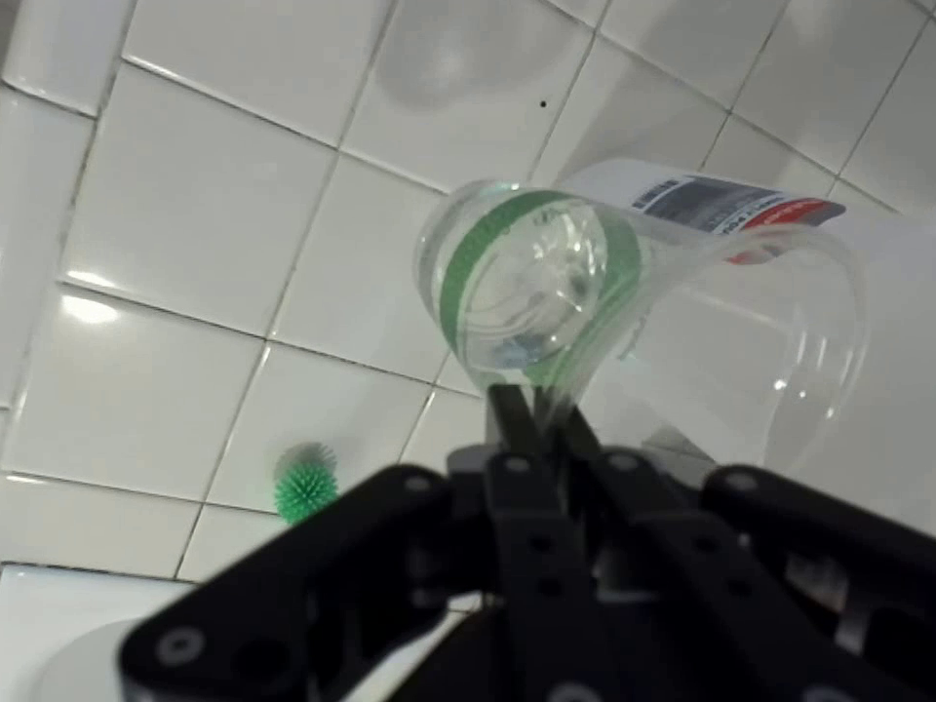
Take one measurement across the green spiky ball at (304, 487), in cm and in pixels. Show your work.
Physical size ≈ 3.8 cm
Edges: (275, 505), (330, 472)
Size in the image = √((330 - 275)² + (505 - 472)²) = 64 px
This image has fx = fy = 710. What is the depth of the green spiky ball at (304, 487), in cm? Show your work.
Distance = focal length · physical size / size in the image = 710 · 3.8 / 64 = 42.2 cm
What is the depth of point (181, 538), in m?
0.436
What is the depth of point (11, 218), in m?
0.336
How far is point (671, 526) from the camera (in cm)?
10.2
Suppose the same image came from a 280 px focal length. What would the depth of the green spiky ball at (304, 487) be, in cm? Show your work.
Distance = focal length · physical size / size in the image = 280 · 3.8 / 64 = 16.6 cm
